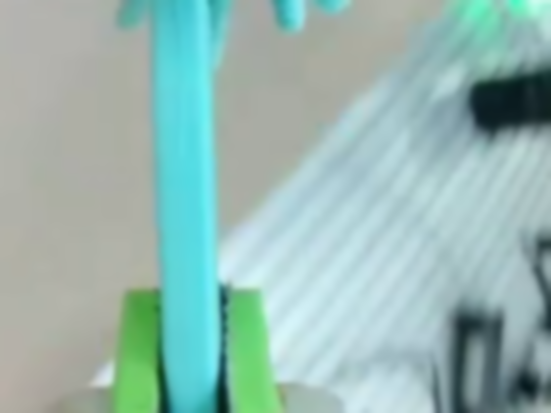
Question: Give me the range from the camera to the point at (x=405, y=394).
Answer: It's 77.4 centimeters away.

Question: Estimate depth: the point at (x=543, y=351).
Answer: I'd say 89.7 centimeters.

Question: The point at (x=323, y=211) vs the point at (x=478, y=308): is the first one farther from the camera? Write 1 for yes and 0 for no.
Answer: 0

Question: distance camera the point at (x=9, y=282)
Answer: Maybe 35.6 centimeters.

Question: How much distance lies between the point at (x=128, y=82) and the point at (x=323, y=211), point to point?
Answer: ~33.4 centimeters

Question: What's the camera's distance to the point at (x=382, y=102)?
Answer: 77.2 centimeters.

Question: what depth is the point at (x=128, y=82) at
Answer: Depth: 40.4 centimeters.

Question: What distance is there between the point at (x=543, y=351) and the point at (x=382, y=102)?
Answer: That's roughly 37.5 centimeters.

